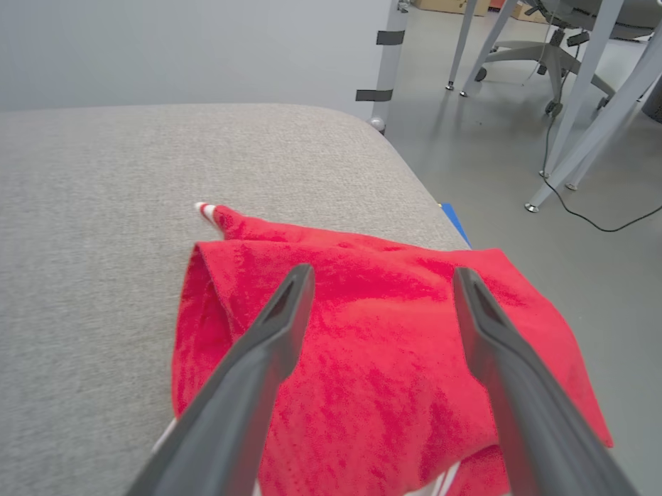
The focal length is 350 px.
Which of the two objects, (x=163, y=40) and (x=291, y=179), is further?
(x=163, y=40)

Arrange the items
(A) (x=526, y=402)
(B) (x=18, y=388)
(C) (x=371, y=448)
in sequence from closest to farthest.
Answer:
(A) (x=526, y=402), (C) (x=371, y=448), (B) (x=18, y=388)

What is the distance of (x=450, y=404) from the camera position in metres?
0.150

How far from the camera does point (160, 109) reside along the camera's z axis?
1.188 feet

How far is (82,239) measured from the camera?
0.228m

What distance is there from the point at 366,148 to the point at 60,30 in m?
0.414

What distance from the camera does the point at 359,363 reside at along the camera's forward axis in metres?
0.166

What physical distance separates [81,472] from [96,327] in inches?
2.69

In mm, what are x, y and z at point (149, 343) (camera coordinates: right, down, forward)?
(-93, 49, 190)

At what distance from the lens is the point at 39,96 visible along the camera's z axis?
49.3cm

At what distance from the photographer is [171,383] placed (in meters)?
0.179

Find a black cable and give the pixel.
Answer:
[633,222]

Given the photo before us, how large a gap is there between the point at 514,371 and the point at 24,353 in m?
0.215

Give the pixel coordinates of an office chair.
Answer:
[554, 55]

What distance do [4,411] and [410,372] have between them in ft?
0.589

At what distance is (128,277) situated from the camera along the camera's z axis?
0.214 meters

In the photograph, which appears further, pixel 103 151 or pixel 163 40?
pixel 163 40

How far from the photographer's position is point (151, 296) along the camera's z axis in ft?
0.682

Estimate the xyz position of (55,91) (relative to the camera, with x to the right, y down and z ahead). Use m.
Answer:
(-0.373, -0.212, 0.494)
